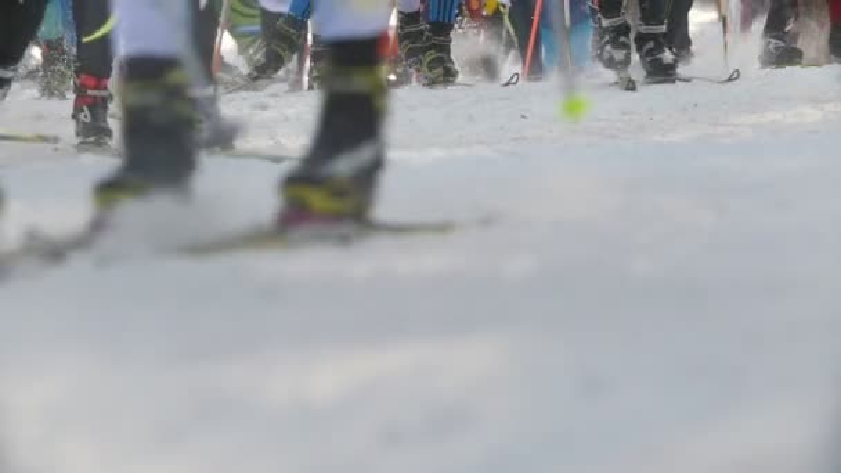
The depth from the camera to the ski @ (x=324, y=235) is 2.85 meters.
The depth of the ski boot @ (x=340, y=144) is 2.99 meters.
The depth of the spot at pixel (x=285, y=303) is 2.55 meters.
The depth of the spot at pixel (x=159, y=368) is 2.37 meters.
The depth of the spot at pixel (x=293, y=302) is 2.55 meters.
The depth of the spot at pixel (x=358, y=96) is 3.01 meters.
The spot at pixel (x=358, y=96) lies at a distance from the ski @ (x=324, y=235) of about 0.29 meters.
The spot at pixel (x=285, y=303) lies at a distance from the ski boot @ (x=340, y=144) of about 0.51 meters.
